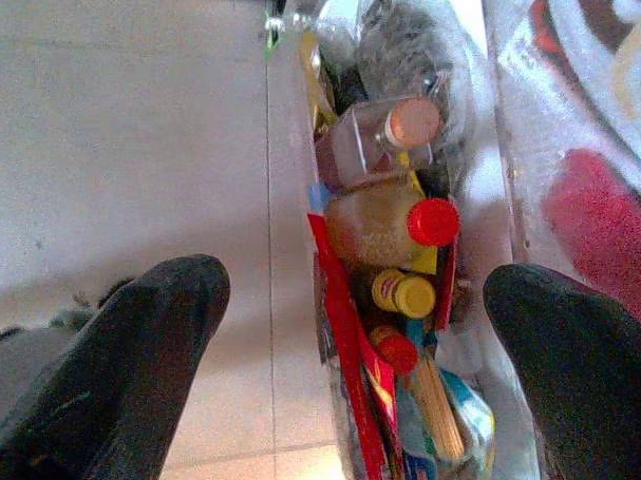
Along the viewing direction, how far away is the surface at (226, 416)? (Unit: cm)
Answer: 65.7
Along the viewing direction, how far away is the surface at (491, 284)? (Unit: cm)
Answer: 10.2
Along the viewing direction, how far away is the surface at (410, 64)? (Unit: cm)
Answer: 36.4
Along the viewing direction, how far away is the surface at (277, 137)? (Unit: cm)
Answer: 65.5
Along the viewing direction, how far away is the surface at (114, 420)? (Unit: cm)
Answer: 5.7
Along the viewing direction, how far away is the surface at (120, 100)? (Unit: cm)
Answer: 59.5
